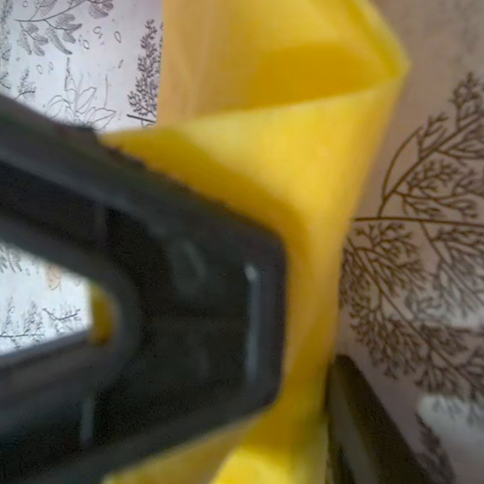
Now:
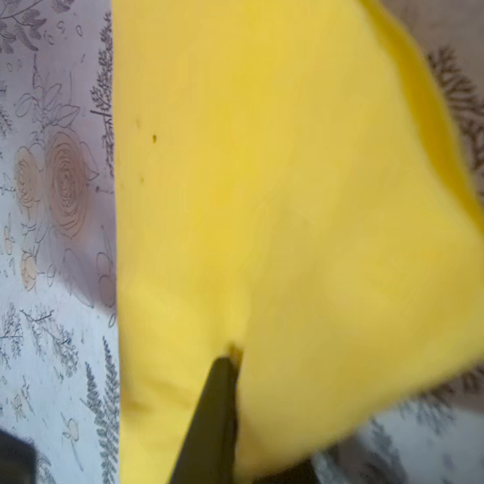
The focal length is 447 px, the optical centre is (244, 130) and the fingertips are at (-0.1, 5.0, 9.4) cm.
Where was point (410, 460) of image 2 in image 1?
[458, 460]
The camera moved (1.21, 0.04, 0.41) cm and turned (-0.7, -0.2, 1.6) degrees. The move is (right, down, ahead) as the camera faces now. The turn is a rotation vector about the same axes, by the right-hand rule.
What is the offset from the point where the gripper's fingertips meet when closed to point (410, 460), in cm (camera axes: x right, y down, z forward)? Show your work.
Match in image 1: (458, 460)
Lens distortion: small
With the camera's turn undone = (458, 460) rotated by (0.7, 0.2, -1.6) degrees = (467, 446)
Disparity in x = 467 - 410 = 57 px
Pixels from centre = 467 - 244 = 223 px
Depth = (focal length * move right - pixels from centre * move ahead) / disparity = (447 * 1.21 - 223 * 0.41) / 57 = (540.87 - 91.43) / 57 = 449.44 / 57 = 7.9 cm
Right of the camera ~ 2.9 cm
Down from the camera ~ 5.5 cm
From the fingertips = (right, down, depth) - fingertips = (2.9, 5.5, 7.9) - (-0.1, 5.0, 9.4) = (3.0, 0.5, -1.5) cm
Would the fingertips close on that exact spot? maybe
